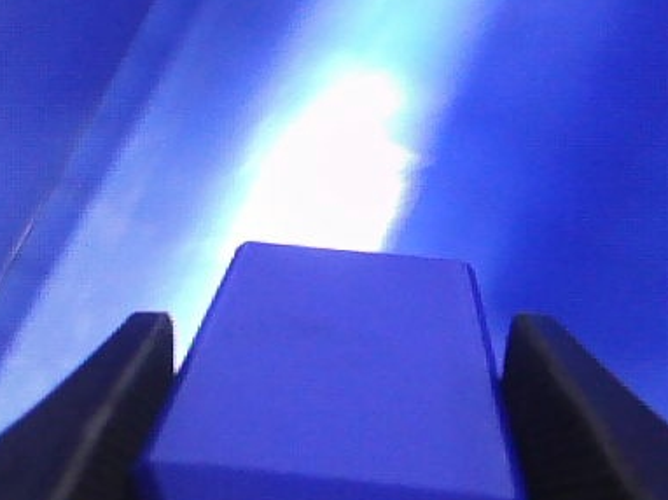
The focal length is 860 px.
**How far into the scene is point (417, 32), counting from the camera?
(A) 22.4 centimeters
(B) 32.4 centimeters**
B

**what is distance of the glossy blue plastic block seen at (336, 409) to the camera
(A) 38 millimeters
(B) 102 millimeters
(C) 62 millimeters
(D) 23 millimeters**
B

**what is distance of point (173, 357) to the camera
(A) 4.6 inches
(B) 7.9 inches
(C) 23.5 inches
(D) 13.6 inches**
A

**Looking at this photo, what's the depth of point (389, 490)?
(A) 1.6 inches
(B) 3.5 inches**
B

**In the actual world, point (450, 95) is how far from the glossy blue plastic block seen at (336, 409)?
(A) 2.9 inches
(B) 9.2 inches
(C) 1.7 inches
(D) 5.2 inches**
B

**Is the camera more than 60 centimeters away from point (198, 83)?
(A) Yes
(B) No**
B

